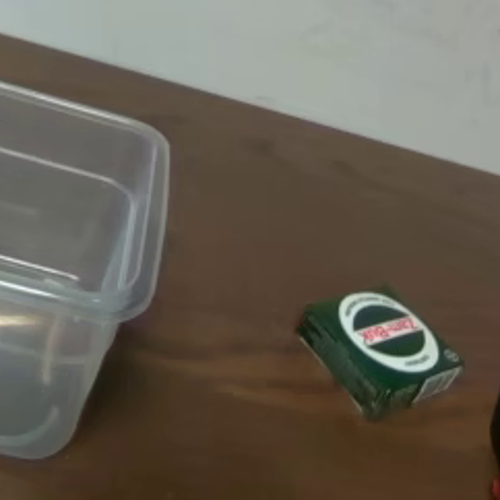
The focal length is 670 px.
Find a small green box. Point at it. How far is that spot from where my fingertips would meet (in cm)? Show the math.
Where the fingertips would meet: at (159, 412), depth: about 9.5 cm
Small green box: at (385, 354), depth: about 34.2 cm
Ahead = object depth - fingertip depth = 34.2 - 9.5 = 24.7 cm
Right of the fingertips: about 11.5 cm
Down from the fingertips: about 6.1 cm
Distance = sqrt(ahead^2 + right^2 + down^2) = sqrt(24.7^2 + 11.5^2 + 6.1^2) = 27.9 cm
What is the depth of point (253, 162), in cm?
53.3
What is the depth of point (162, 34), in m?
0.601
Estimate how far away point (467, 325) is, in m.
0.428
